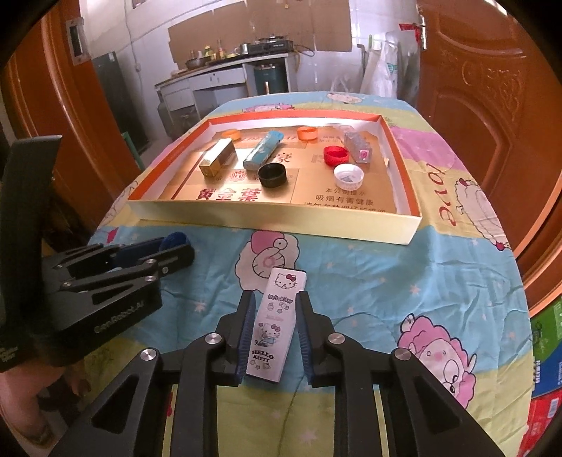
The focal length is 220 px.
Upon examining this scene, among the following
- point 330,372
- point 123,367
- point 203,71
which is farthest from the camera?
point 203,71

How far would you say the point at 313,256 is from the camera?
0.167 m

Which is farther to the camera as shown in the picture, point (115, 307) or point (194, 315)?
point (194, 315)

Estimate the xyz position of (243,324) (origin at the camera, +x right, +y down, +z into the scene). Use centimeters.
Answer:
(-1.4, 3.6, 8.8)

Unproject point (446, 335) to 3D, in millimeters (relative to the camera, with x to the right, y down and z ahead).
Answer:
(120, 67, 107)

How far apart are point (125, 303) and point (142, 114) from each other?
3084 millimetres

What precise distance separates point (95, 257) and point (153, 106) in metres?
2.859

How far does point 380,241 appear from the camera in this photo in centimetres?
16.4

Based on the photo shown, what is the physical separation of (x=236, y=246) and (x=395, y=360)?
0.485ft

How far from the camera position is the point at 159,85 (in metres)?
1.355

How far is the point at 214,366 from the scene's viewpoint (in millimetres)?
65

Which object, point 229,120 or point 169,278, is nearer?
point 169,278

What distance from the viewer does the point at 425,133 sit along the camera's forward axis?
29.6 cm

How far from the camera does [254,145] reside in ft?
0.956

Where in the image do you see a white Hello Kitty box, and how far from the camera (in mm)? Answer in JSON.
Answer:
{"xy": [277, 323], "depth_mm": 129}

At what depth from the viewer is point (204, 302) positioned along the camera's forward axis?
0.154m

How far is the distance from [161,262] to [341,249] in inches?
5.36

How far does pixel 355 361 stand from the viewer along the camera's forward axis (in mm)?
63
